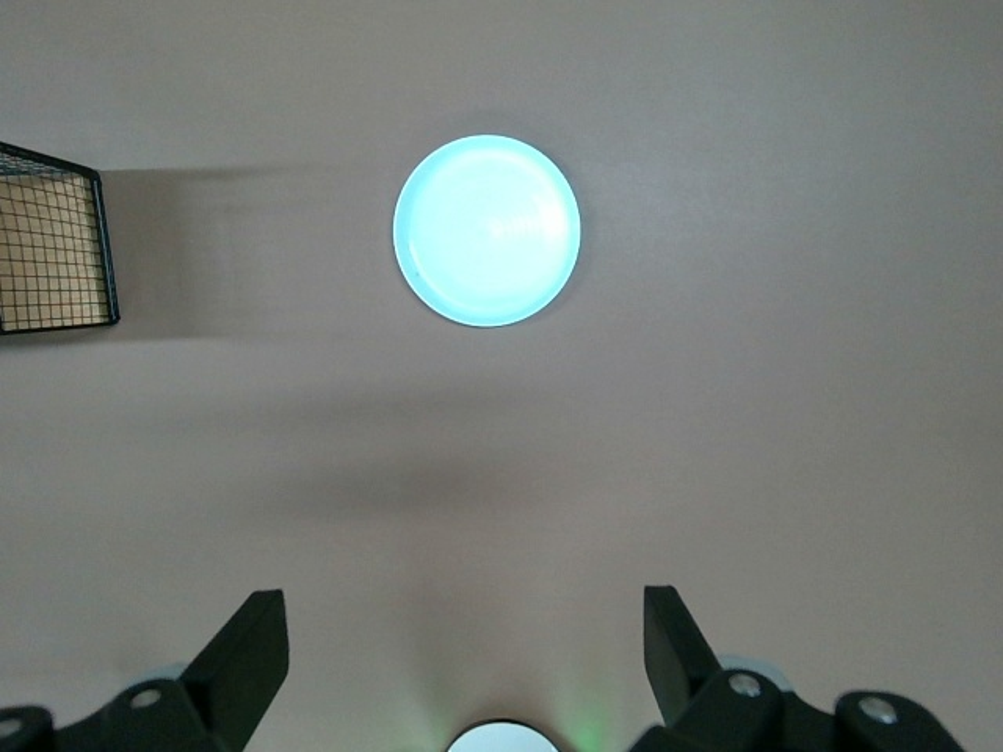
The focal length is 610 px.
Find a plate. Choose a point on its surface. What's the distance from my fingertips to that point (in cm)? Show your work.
Where the fingertips would meet: pixel (465, 599), depth ≈ 16.4 cm
Plate: pixel (486, 218), depth ≈ 61.0 cm
Ahead = object depth - fingertip depth = 61.0 - 16.4 = 44.6 cm
Right of the fingertips ≈ -0.8 cm
Down from the fingertips ≈ -22.1 cm
Distance = √(ahead² + right² + down²) = √(44.6² + (-0.8)² + (-22.1)²) = 49.8 cm
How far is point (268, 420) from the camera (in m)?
0.653
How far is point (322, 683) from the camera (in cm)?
70.3
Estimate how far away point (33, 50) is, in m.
0.597
